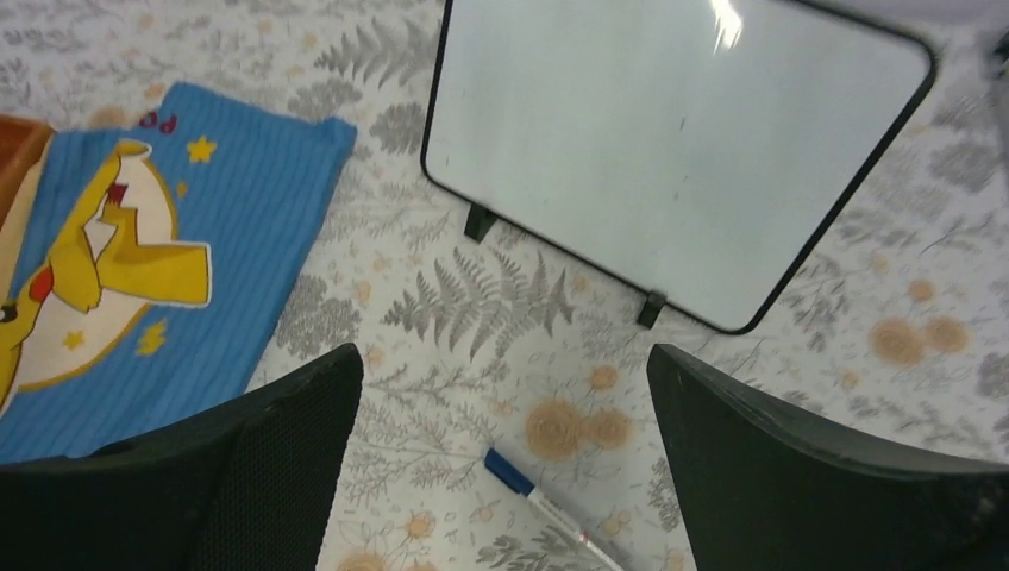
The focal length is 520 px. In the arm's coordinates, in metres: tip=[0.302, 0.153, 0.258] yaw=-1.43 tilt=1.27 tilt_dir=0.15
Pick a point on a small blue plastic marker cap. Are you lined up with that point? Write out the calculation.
Small blue plastic marker cap: at (499, 466)
Where the gripper would land if lowered straight down: (526, 446)
Gap right in the picture ≈ -0.019 m
Gap up in the picture ≈ -0.014 m
Picture right, in the arm's axes = (cos(yaw), sin(yaw)) = (cos(-1.43), sin(-1.43)) = (0.140, -0.990)
Picture up, in the arm's axes = (-sin(yaw), cos(yaw)) = (0.990, 0.140)
Move = gap right · picture right + gap up · picture up = -0.019 · (0.140, -0.990) + (-0.014) · (0.990, 0.140) = (-0.017, 0.017) m
Target = tip + move = (0.302, 0.153) + (-0.017, 0.017) = (0.285, 0.170) m
Length of the move = √((-0.017)² + 0.017²) = 0.024 m
Lined up (within 0.02 m)? 0.024 ≥ 0.02, so no
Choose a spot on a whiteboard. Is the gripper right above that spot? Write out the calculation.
Whiteboard: at (666, 130)
Where the gripper would land if lowered straight down: (526, 446)
Gap right in the picture ≈ 0.097 m
Gap up in the picture ≈ 0.185 m
Picture right, in the arm's axes = (cos(yaw), sin(yaw)) = (cos(-1.43), sin(-1.43)) = (0.140, -0.990)
Picture up, in the arm's axes = (-sin(yaw), cos(yaw)) = (0.990, 0.140)
Move = gap right · picture right + gap up · picture up = 0.097 · (0.140, -0.990) + 0.185 · (0.990, 0.140) = (0.197, -0.070) m
Target = tip + move = (0.302, 0.153) + (0.197, -0.070) = (0.499, 0.083) m
Length of the move = √(0.197² + (-0.070)²) = 0.209 m
Lined up (within 0.02 m)? 0.209 ≥ 0.02, so no
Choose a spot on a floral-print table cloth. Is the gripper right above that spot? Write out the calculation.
Floral-print table cloth: at (499, 338)
Where the gripper would land if lowered straight down: (526, 446)
Gap right in the picture ≈ -0.021 m
Gap up in the picture ≈ 0.085 m
Picture right, in the arm's axes = (cos(yaw), sin(yaw)) = (cos(-1.43), sin(-1.43)) = (0.140, -0.990)
Picture up, in the arm's axes = (-sin(yaw), cos(yaw)) = (0.990, 0.140)
Move = gap right · picture right + gap up · picture up = -0.021 · (0.140, -0.990) + 0.085 · (0.990, 0.140) = (0.081, 0.033) m
Target = tip + move = (0.302, 0.153) + (0.081, 0.033) = (0.383, 0.186) m
Length of the move = √(0.081² + 0.033²) = 0.087 m
Lined up (within 0.02 m)? 0.087 ≥ 0.02, so no
